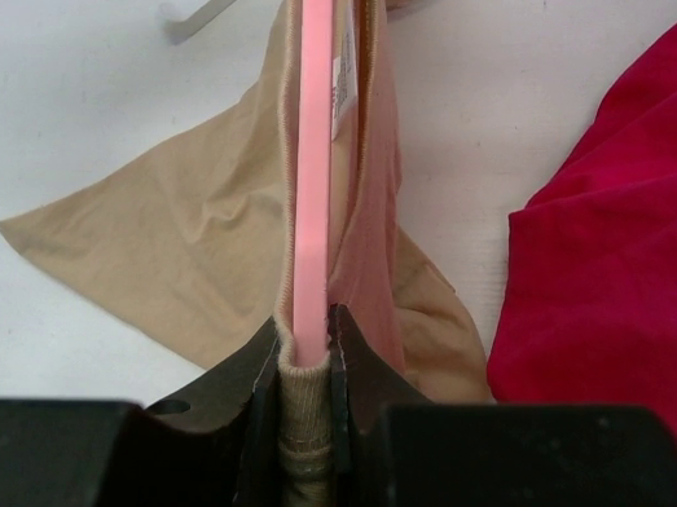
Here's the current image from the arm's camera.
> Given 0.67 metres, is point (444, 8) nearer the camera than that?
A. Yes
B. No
A
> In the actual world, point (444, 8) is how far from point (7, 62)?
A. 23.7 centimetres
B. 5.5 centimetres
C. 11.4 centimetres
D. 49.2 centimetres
D
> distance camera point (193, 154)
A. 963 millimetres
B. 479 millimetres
B
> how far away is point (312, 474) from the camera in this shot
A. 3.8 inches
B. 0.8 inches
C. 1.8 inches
A
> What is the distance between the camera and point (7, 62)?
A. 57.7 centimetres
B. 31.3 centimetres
A
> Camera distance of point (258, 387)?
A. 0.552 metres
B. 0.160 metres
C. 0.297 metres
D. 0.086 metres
D
